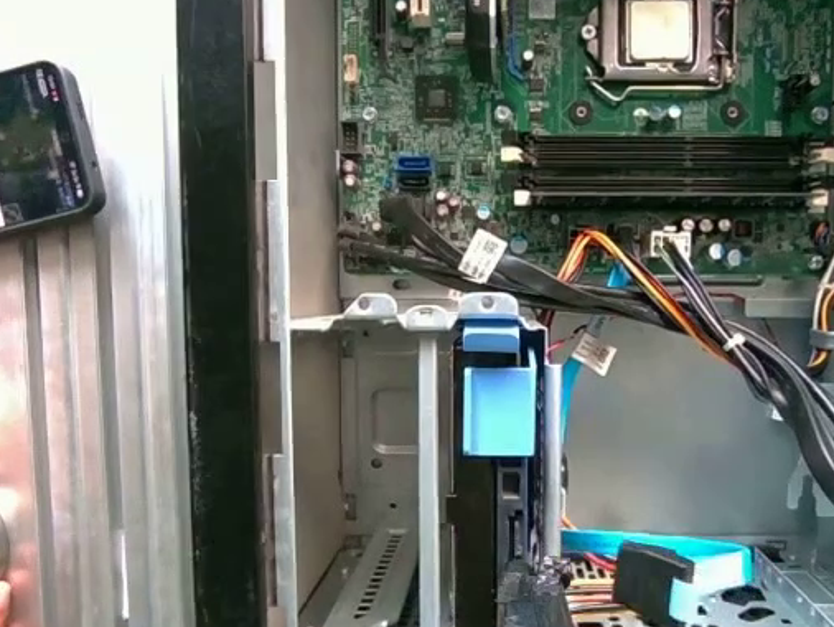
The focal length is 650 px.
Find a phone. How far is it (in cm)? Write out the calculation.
Position in the image: (28, 147)
Edge pixels: (6, 71), (37, 226)
Apparent span = sqrt((37 - 6)^2 + (226 - 71)^2) = 158 px
Physical span ≈ 7.9 cm
Depth = focal length * physical span / apparent span = 650 * 7.9 / 158 = 32.5 cm
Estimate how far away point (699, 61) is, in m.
0.32
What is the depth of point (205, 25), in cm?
16.9
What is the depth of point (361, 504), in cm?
35.1
